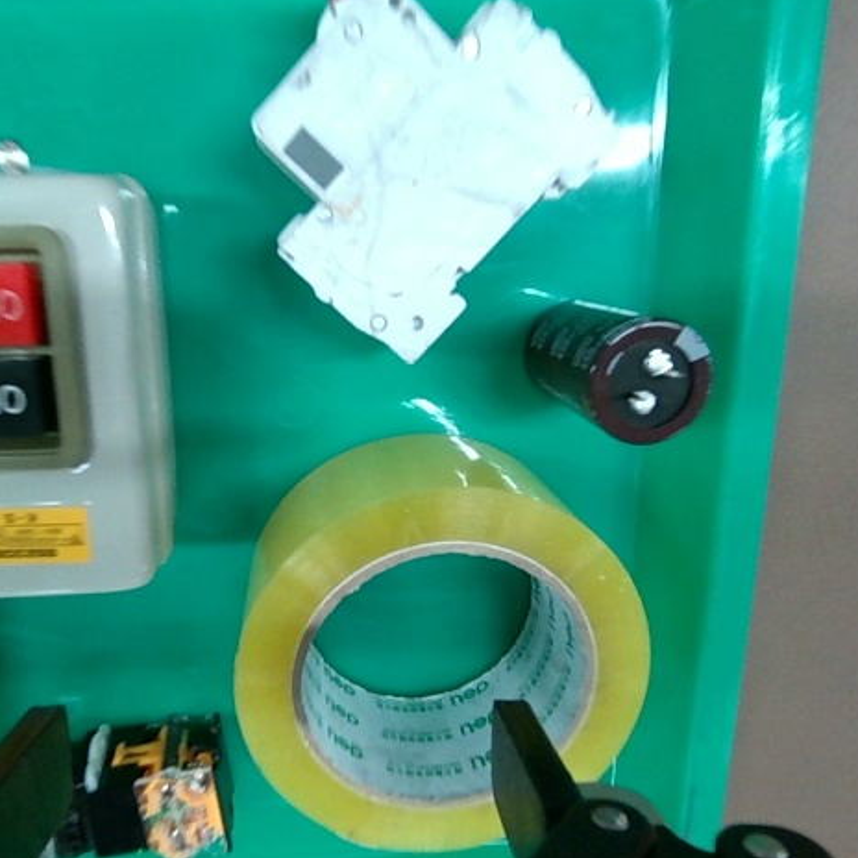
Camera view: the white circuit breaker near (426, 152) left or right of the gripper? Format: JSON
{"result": "right"}
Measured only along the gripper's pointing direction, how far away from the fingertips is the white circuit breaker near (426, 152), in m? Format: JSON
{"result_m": 0.01}
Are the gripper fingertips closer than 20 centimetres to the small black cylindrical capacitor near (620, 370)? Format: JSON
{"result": true}
